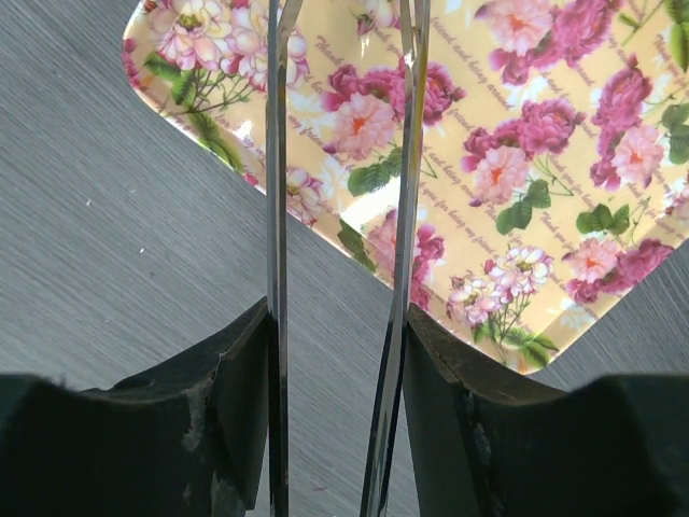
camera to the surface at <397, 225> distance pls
23.0 centimetres.
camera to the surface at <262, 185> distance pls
20.4 centimetres.
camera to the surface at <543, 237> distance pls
24.9 centimetres.
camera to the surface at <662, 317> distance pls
29.1 centimetres.
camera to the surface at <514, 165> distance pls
22.8 centimetres.
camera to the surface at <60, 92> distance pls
19.0 centimetres.
